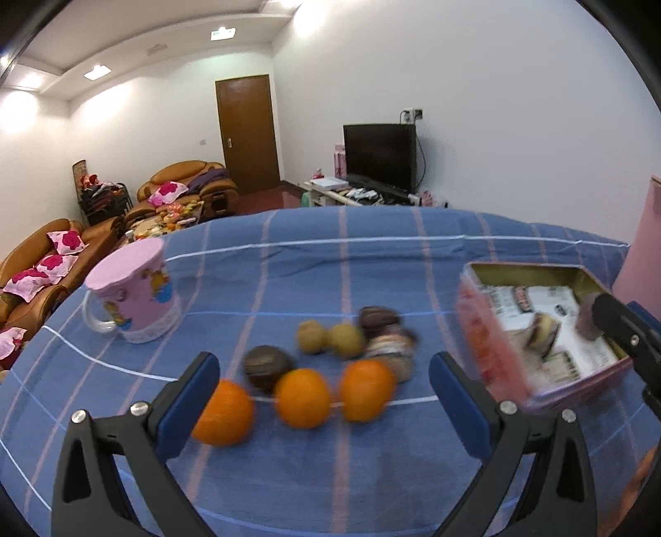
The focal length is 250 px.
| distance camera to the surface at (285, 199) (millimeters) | 3523 |
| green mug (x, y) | green mug not found |
